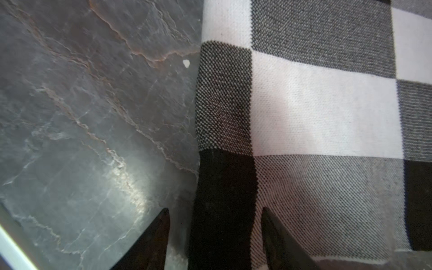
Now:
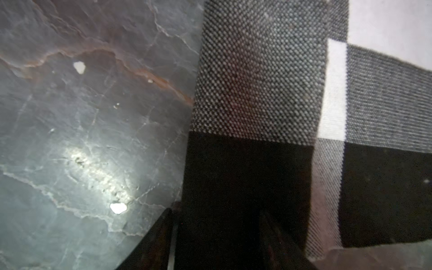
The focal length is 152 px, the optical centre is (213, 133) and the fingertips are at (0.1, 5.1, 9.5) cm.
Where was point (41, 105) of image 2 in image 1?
[162, 86]
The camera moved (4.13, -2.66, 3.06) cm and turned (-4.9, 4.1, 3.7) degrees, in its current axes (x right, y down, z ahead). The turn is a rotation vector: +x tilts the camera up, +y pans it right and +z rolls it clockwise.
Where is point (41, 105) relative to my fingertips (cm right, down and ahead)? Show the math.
In image 1: (162, 86)
Lens distortion: small
Without the rotation = (162, 86) rotated by (4.9, -4.1, -3.7) degrees = (144, 74)
Shift in x = 144 − 41 = 103 px
Pixels from centre = 144 − 213 = -69 px
Depth = (focal length × move right − pixels from centre × move ahead) ÷ shift = (152 × 4.13 − (-69) × 3.06) ÷ 103 = (627.76 − (-211.14)) ÷ 103 = 838.9 ÷ 103 = 8.1 cm
Right of the camera = (x − centre x) × depth ÷ focal length = (41 − 213) × 8.1 ÷ 152 = -9.2 cm
Down from the camera = (y − centre y) × depth ÷ focal length = (105 − 133) × 8.1 ÷ 152 = -1.5 cm
From the fingertips = (right, down, depth) − fingertips = (-9.2, -1.5, 8.1) − (0.1, 5.1, 9.5) = (-9.3, -6.6, -1.4) cm
Between the fingers? no
